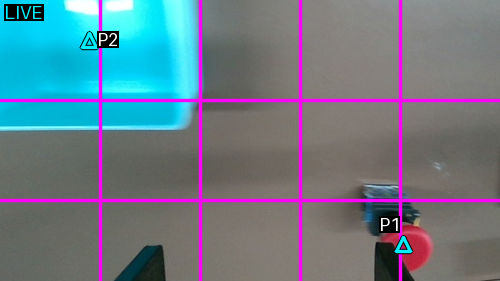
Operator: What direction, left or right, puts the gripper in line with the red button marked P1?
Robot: Right
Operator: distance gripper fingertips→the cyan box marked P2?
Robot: 8.9 inches
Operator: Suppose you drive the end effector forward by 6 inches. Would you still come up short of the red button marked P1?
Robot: No
